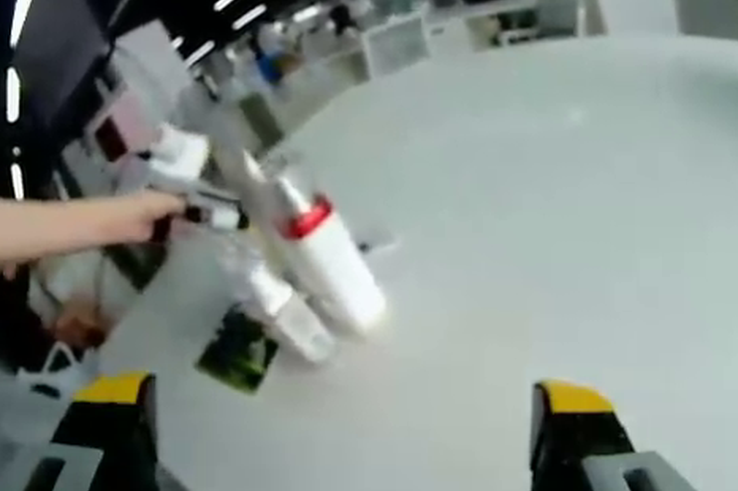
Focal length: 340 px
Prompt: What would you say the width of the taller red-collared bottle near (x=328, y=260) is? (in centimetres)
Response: 4.9 centimetres

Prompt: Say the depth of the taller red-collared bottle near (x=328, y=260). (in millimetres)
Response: 239 millimetres

